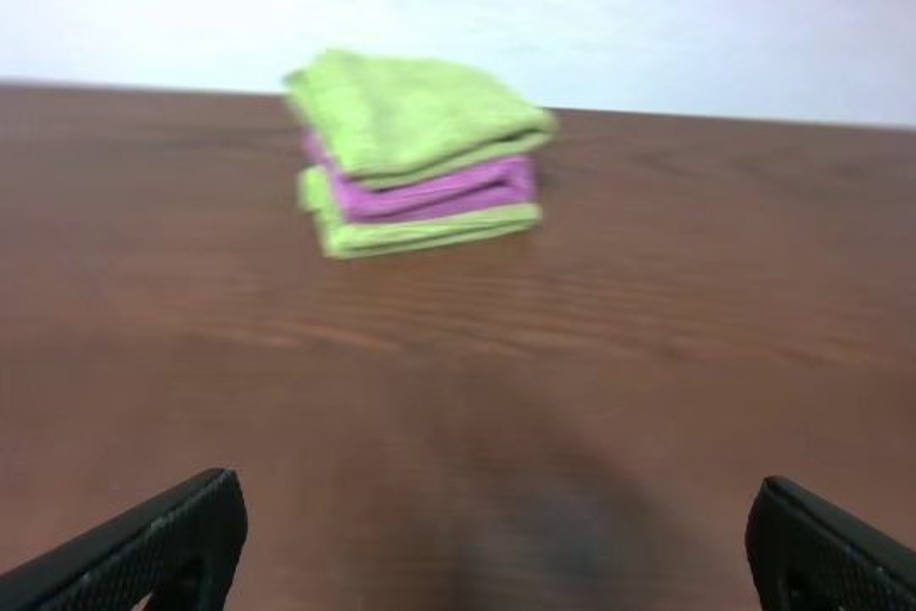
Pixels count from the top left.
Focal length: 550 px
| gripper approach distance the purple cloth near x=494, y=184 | 13.2 in |
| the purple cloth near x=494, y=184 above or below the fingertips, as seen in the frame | above |
